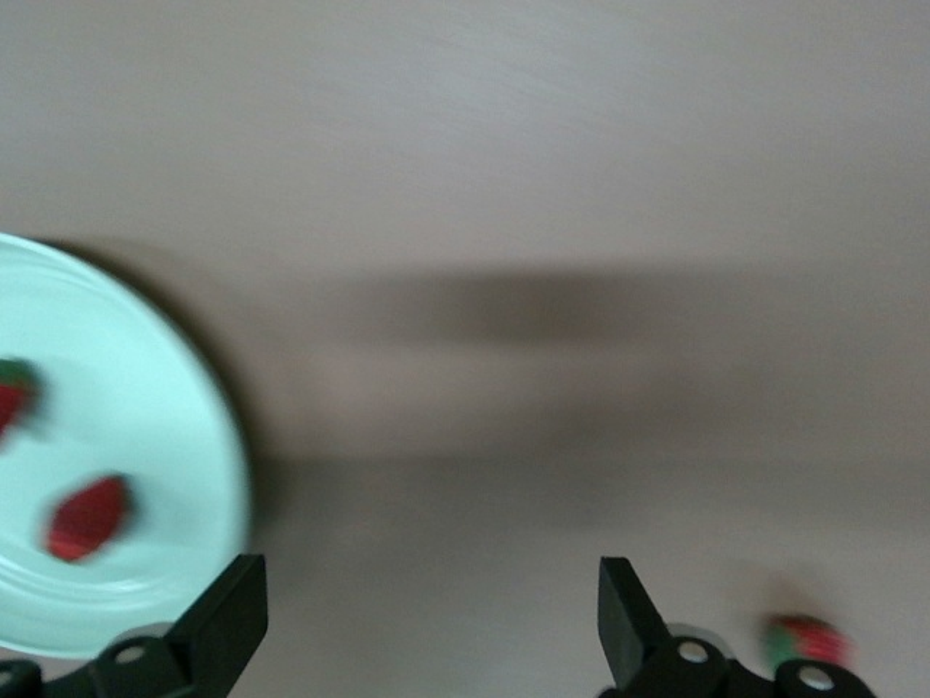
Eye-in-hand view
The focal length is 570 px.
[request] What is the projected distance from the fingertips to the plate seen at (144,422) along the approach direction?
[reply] About 3.5 inches
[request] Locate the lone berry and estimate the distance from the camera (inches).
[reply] (807,642), 9.6 inches
